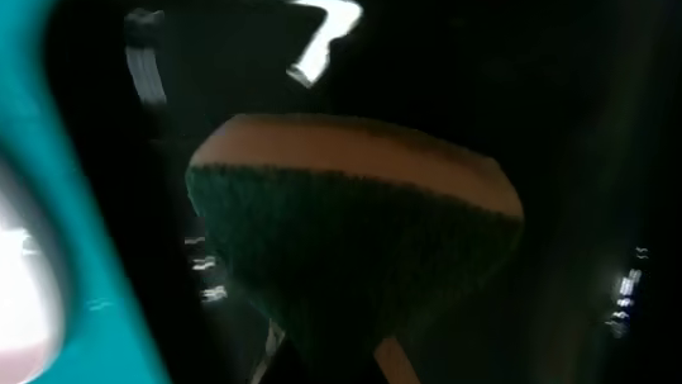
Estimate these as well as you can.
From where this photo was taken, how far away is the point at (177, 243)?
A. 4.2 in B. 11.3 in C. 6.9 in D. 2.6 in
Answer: C
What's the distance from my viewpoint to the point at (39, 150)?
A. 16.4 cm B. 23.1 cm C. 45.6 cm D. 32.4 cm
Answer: A
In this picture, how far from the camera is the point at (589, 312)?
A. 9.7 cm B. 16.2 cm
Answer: B
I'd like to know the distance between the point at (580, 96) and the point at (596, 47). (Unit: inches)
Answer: 0.6 in
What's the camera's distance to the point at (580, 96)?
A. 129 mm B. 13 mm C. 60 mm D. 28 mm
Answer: A
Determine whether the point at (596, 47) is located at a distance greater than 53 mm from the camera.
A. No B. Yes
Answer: B
